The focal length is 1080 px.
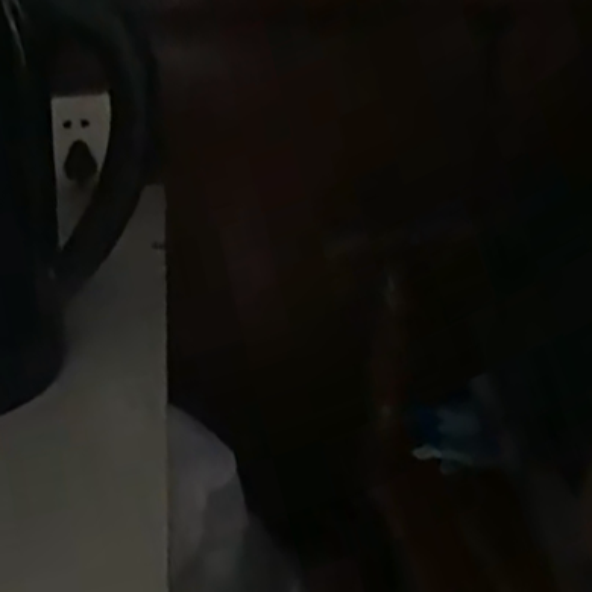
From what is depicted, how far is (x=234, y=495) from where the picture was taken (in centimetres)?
108.0

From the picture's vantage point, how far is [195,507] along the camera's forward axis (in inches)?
41.35

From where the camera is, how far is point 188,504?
3.423 ft

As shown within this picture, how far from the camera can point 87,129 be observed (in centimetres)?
101.9

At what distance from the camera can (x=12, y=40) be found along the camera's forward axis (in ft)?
1.922

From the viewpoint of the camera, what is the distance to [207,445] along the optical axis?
1.038 m

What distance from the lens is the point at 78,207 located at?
100.8 centimetres

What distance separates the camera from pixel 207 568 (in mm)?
1093
